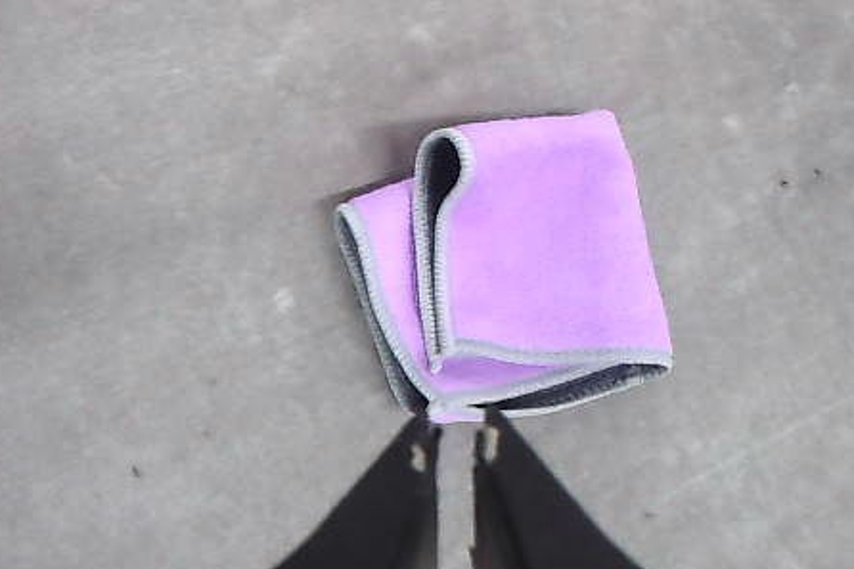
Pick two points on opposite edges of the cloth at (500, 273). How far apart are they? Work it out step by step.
True size ≈ 12.6 cm
Edge pixels: (469, 125), (531, 413)
Size in the image = √((531 - 469)² + (413 - 125)²) = 295 px
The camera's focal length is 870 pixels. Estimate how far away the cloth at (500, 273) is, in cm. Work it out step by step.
Depth = focal length × true size / size in the image = 870 × 12.6 / 295 = 37.2 cm
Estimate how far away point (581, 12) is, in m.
0.45
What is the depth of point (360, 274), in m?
0.38
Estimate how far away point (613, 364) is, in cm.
39.7
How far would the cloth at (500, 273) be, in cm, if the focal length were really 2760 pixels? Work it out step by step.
Depth = focal length × true size / size in the image = 2760 × 12.6 / 295 = 117.9 cm
